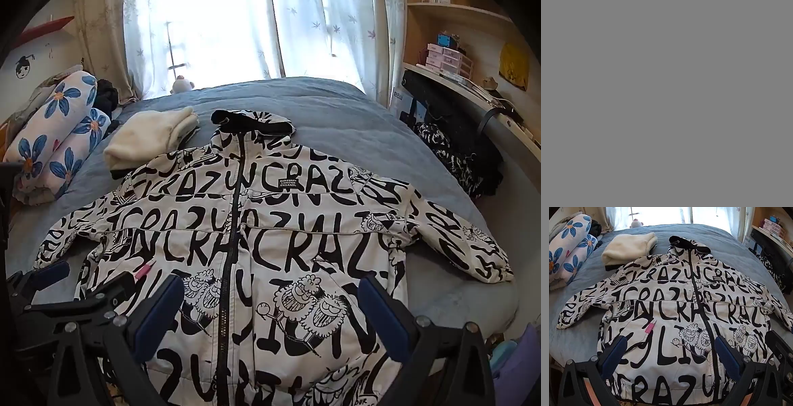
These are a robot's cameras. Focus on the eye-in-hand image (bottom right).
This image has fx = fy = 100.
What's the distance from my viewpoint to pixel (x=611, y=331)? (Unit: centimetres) About 25.2 cm
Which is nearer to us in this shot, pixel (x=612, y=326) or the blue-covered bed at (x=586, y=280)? Pixel (x=612, y=326)
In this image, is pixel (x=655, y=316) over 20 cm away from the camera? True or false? True
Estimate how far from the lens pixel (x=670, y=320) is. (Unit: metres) About 0.282 m
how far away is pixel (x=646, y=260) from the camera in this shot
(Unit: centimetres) About 41.9 cm
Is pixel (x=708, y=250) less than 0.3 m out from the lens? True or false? False
